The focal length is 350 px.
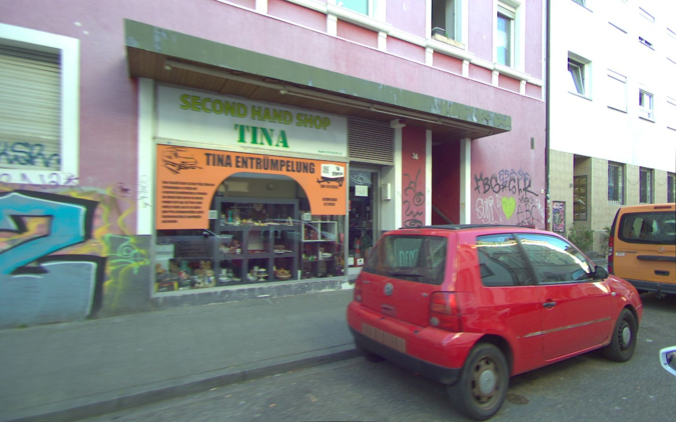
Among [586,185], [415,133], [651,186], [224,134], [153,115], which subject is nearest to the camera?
[153,115]

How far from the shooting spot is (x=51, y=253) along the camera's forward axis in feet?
14.3

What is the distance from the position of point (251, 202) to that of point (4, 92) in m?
3.42

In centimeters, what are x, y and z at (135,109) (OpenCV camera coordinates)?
(-286, -139, 482)

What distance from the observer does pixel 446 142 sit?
8.64 metres

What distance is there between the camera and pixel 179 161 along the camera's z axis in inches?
200

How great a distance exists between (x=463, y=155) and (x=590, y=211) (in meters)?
6.43

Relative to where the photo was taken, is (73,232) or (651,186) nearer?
(73,232)

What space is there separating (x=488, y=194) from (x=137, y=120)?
7.59 m

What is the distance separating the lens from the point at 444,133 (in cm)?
833

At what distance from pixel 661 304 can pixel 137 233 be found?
8.68 metres

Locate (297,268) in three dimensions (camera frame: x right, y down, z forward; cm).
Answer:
(-78, 96, 625)

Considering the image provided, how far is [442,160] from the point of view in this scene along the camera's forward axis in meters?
8.73

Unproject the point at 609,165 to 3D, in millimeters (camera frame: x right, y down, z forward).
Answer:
(9744, -1697, 12576)

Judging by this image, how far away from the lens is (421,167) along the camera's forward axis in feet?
24.6

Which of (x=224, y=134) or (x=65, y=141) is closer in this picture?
(x=65, y=141)

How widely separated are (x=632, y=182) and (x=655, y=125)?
320 centimetres

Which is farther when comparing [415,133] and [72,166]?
[415,133]

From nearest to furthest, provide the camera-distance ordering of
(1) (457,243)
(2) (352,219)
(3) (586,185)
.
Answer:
(1) (457,243) → (2) (352,219) → (3) (586,185)

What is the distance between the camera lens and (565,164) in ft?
34.7

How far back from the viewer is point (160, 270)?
16.5 feet

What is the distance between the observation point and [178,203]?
16.9ft

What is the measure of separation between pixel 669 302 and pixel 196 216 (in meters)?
8.33
